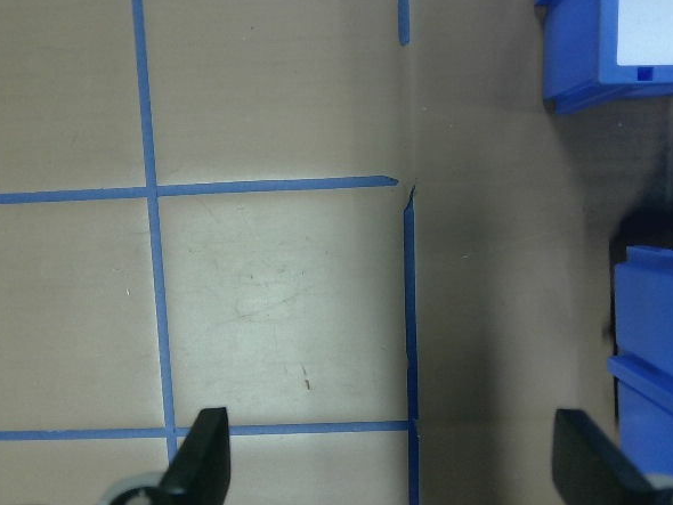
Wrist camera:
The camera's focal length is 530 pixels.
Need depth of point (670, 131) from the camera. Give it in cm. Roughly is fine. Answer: 48 centimeters
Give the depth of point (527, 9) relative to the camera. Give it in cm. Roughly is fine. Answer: 47 centimeters
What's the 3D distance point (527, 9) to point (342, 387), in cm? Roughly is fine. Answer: 39 centimeters
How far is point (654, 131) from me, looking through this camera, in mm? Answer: 477 millimeters
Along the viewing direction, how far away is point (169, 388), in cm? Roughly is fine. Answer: 52 centimeters
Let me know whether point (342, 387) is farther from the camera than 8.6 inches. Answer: yes
